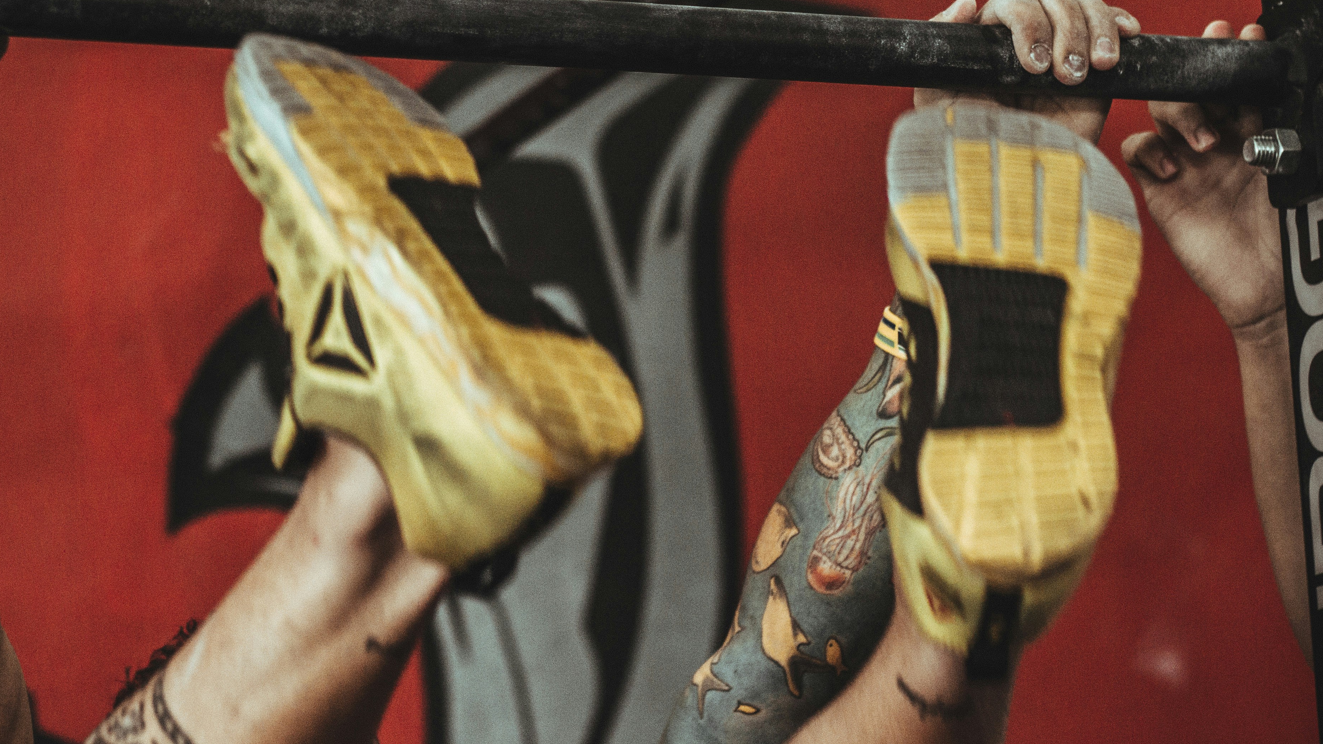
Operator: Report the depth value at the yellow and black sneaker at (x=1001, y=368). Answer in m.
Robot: 0.853 m
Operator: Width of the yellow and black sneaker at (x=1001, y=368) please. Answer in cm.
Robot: 9.7 cm
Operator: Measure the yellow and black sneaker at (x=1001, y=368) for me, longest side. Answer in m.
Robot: 0.275 m
